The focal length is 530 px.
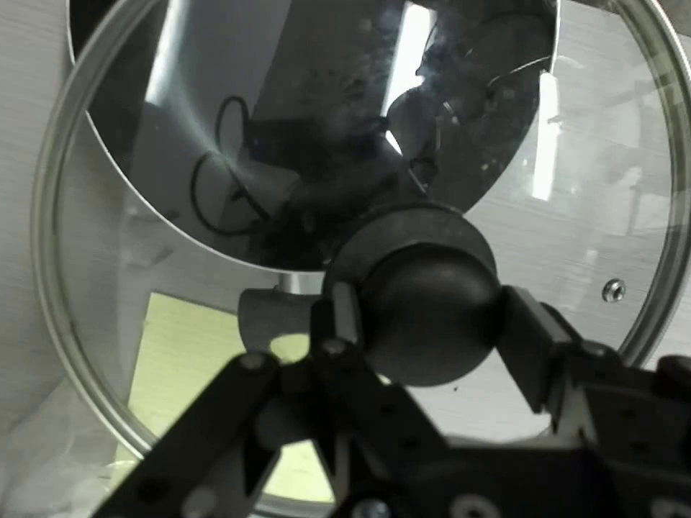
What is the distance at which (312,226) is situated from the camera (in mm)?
207

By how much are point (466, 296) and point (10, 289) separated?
1.348 ft

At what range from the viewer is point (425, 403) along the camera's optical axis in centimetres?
47.5

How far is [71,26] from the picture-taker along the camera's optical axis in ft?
1.138

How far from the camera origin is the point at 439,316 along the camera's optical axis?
0.160 m

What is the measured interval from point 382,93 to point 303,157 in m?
0.037

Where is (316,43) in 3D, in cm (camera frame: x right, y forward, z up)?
(-1.0, 18.6, 7.6)

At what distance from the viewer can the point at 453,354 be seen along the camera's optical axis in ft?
0.539

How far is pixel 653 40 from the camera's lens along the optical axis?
20.1 cm

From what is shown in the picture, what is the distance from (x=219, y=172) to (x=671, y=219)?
18.9 centimetres

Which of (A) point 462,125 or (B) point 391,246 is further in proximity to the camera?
(A) point 462,125

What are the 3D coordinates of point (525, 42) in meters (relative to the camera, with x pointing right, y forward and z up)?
(0.066, 0.197, 0.080)

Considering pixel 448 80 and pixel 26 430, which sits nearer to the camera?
pixel 448 80

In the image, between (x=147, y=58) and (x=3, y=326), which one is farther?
(x=3, y=326)

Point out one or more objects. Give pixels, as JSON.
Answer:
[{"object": "pot", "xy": [88, 18]}]

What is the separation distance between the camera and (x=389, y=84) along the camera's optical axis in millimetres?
194

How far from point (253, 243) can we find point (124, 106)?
0.219 feet

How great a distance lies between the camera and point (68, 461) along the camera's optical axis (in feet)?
1.598
